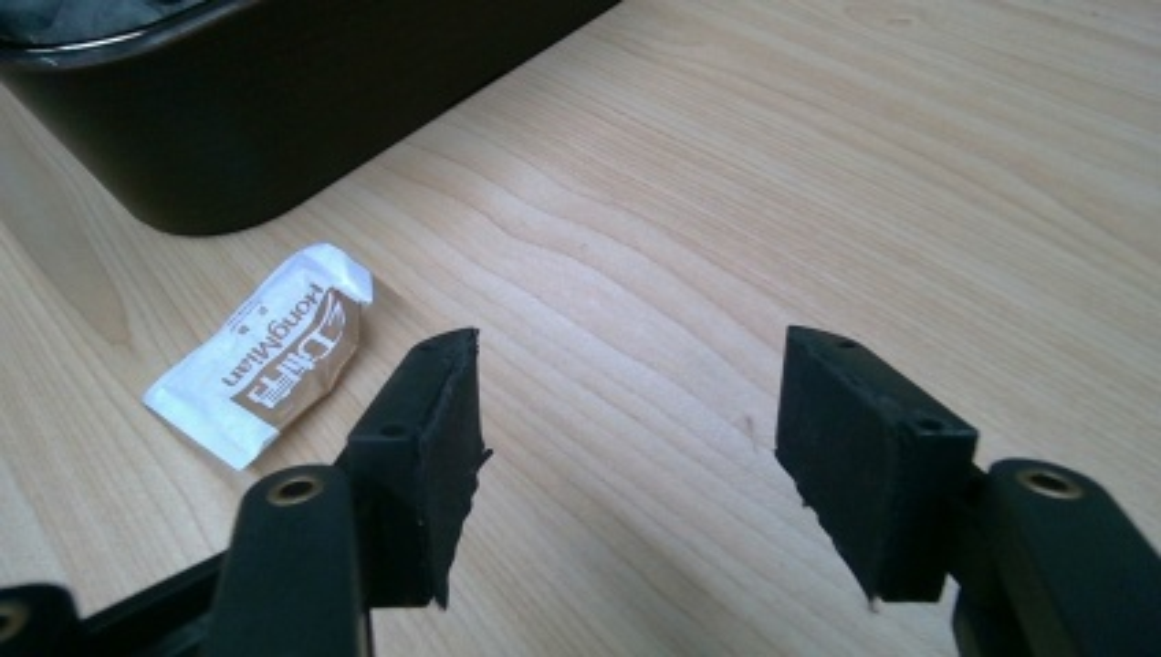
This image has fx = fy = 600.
Looking at this photo, what's the depth of the sachet in inches? No need to be exact. Number only.
7

